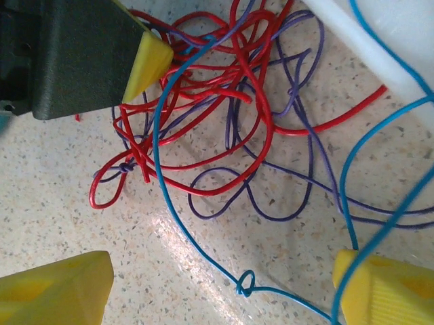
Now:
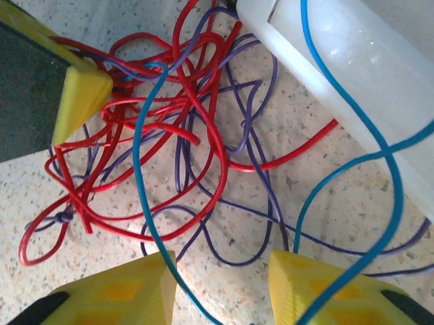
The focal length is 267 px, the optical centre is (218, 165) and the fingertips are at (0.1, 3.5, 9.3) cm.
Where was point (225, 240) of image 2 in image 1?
[265, 200]
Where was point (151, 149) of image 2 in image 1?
[203, 112]
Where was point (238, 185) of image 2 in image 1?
[281, 149]
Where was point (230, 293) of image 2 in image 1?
[267, 248]
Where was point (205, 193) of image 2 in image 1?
[249, 155]
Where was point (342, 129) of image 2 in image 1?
[387, 99]
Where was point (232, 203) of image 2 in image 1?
[275, 165]
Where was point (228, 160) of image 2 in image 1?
[273, 125]
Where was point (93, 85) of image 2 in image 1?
[159, 52]
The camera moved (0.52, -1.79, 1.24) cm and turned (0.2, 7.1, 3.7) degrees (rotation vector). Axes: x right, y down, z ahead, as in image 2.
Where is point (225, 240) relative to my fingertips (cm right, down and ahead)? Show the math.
Match in image 1: (265, 200)
Lens distortion: small
With the camera's turn undone = (265, 200) rotated by (-0.2, -7.1, -3.7) degrees = (234, 198)
Disparity in y = 198 − 240 = -42 px
Pixels from centre = 198 − 165 = 33 px
Depth = (focal length × move down − pixels from centre × move ahead) / disparity = (267 × (-1.79) − 33 × 1.24) / (-42) = (-477.93 − 40.92) / (-42) = -518.85 / (-42) = 12.4 cm
Right of the camera = (x − centre x) × depth / focal length = (225 − 218) × 12.4 / 267 = 0.3 cm
Down from the camera = (y − centre y) × depth / focal length = (240 − 165) × 12.4 / 267 = 3.5 cm
Offset = (right, down, depth) − fingertips = (0.3, 3.5, 12.4) − (0.1, 3.5, 9.3) = (0.2, 0.0, 3.1) cm
Would the fingertips close on that exact spot? no
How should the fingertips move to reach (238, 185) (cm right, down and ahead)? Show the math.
Match in image 1: (281, 149)
Lens distortion: small
With the camera's turn undone = (281, 149) rotated by (-0.2, -7.1, -3.7) degrees = (246, 147)
Disparity in y = 147 − 185 = -38 px
Pixels from centre = 147 − 165 = -18 px
Depth = (focal length × move down − pixels from centre × move ahead) / disparity = (267 × (-1.79) − (-18) × 1.24) / (-38) = (-477.93 − (-22.32)) / (-38) = -455.61 / (-38) = 12.0 cm
Right of the camera = (x − centre x) × depth / focal length = (238 − 218) × 12.0 / 267 = 0.9 cm
Down from the camera = (y − centre y) × depth / focal length = (185 − 165) × 12.0 / 267 = 0.9 cm
Offset = (right, down, depth) − fingertips = (0.9, 0.9, 12.0) − (0.1, 3.5, 9.3) = (0.8, -2.6, 2.7) cm
Would the fingertips close on that exact spot? no
